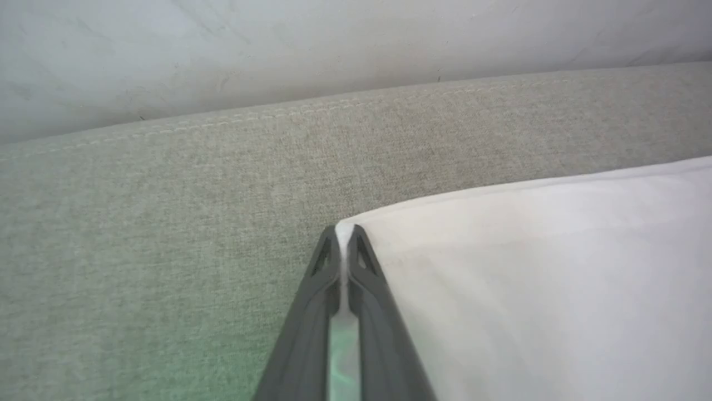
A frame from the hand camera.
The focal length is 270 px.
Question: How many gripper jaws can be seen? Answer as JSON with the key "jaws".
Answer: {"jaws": 2}

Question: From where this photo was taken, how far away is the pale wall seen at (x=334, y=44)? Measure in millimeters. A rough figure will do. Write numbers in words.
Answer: one hundred ninety-five millimetres

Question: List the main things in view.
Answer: white cloth, grey woven fabric surface, pale smooth surface, dark gripper jaws

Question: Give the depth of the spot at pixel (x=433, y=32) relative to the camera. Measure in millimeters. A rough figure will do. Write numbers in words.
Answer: one hundred ninety-four millimetres

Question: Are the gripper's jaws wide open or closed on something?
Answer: closed on something

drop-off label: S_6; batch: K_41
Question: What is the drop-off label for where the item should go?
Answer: The drop-off label is S_6.

